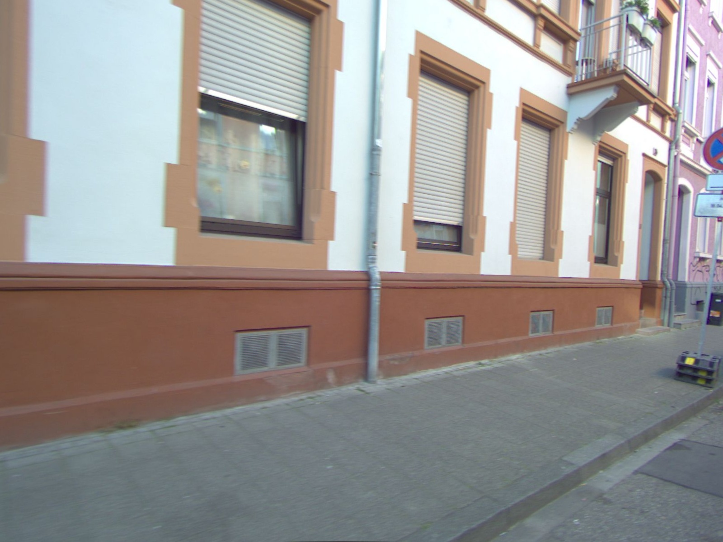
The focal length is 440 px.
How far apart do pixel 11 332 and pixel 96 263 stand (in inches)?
27.1

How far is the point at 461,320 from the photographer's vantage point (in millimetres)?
6277

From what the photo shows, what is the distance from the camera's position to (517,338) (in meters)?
7.22

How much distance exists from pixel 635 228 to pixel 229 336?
11.6 metres

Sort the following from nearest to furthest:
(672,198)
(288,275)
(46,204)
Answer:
(46,204), (288,275), (672,198)

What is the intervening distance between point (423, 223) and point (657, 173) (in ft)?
27.5

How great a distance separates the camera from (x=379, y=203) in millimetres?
5202

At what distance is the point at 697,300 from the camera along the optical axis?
1443 centimetres

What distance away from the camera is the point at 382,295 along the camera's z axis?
17.1 ft

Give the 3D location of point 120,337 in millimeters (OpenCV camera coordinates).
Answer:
(-1837, 490, 3314)

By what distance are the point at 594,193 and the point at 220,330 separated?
896cm

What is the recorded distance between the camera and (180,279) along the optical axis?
11.9 ft

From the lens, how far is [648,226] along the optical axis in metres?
11.6

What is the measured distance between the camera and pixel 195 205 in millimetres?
4210

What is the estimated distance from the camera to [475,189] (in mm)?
6407

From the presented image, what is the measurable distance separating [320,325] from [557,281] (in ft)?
17.2

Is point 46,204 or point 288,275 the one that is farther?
point 288,275

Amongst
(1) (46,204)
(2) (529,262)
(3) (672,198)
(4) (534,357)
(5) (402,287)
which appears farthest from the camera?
(3) (672,198)

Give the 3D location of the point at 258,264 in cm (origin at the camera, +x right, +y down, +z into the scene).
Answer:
(-98, -5, 418)

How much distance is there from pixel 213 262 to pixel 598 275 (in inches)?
329

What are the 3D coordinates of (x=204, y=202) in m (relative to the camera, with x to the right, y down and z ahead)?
(-1.53, -0.64, 4.27)

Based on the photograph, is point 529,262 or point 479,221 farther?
point 529,262
